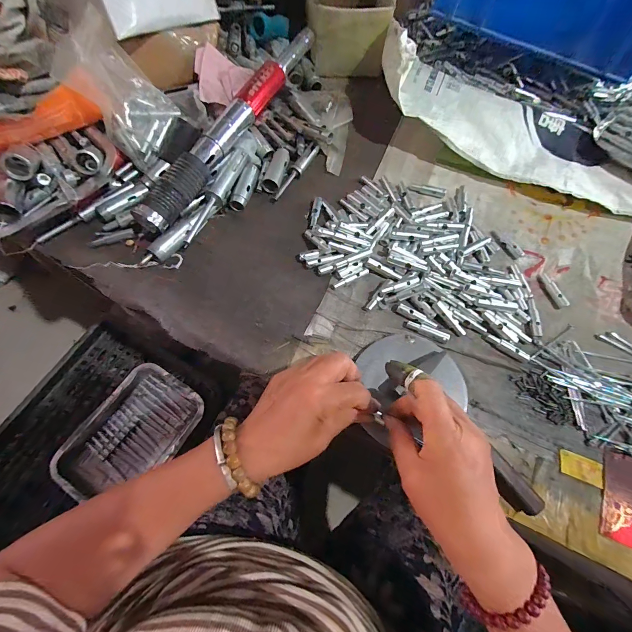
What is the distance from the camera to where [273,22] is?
522 millimetres

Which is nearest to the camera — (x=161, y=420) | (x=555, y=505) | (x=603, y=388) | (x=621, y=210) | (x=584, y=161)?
(x=555, y=505)

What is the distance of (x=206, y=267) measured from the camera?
0.410 metres

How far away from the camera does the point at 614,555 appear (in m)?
0.311

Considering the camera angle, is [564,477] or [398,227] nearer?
[564,477]

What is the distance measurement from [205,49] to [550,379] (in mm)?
615

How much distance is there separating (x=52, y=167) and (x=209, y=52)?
0.850 feet

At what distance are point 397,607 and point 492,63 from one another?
84.4 centimetres

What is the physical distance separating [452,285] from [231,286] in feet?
0.903

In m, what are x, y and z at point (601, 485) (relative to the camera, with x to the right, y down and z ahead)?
(0.294, 0.175, 0.331)

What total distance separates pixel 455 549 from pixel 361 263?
0.301m

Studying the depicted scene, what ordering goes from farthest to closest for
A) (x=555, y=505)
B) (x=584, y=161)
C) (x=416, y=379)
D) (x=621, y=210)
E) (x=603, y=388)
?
(x=584, y=161) > (x=621, y=210) > (x=603, y=388) > (x=555, y=505) > (x=416, y=379)

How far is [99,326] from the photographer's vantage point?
2.353 ft

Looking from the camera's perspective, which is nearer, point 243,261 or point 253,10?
point 243,261

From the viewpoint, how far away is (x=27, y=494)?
61.8 centimetres

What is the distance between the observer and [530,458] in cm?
33.9

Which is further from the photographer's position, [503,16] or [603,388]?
[503,16]

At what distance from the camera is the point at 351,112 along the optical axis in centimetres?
51.6

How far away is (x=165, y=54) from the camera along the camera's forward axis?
0.435 m

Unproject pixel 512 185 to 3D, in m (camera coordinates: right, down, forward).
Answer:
(0.294, -0.196, 0.480)

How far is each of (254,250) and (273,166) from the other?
0.132m

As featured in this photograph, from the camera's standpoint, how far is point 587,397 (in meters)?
0.365

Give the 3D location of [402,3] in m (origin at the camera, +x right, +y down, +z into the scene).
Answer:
(0.166, -0.600, 0.615)
